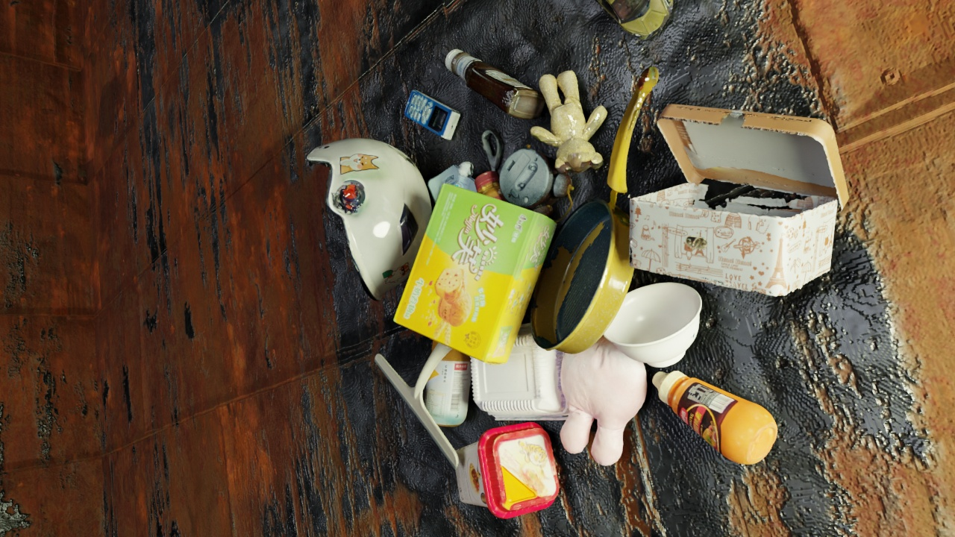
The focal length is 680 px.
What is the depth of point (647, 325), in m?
0.771
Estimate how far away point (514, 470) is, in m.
0.897
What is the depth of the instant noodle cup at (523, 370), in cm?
96.9
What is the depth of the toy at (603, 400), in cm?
87.1
